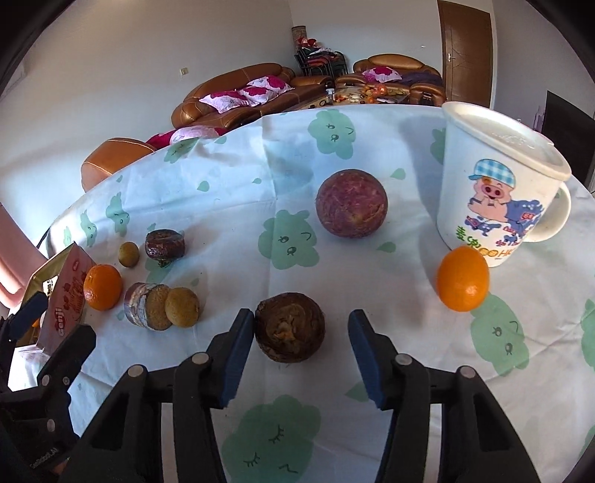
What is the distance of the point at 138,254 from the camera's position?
0.201 meters

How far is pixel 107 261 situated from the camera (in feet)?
0.707

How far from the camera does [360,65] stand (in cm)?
253.3

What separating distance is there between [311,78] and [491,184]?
360.3cm

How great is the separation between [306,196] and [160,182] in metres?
0.167

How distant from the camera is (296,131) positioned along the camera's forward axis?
0.199m

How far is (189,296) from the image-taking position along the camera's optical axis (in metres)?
0.138

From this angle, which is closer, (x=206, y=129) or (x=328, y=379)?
(x=328, y=379)

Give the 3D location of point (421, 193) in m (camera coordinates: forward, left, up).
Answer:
(0.184, -0.112, 0.058)

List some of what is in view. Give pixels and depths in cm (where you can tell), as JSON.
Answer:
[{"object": "cloud-print cloth", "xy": [231, 193], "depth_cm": 21.5}, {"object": "purple round fruit", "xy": [351, 203], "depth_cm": 13.8}, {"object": "small orange", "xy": [463, 279], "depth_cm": 10.4}, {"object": "dark brown wrinkled fruit", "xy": [289, 327], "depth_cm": 10.9}, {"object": "lidded cartoon mug", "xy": [498, 186]}]

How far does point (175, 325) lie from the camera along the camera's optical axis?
0.145 meters

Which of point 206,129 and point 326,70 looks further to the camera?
point 326,70

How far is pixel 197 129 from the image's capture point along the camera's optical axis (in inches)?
44.12

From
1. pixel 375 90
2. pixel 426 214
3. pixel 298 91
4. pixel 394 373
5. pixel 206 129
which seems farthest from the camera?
pixel 298 91

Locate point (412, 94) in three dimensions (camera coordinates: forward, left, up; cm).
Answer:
(210.3, -143.1, 206.2)

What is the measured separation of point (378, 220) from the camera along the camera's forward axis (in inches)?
5.73

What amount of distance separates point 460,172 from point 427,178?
82 millimetres

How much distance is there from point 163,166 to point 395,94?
7.115ft
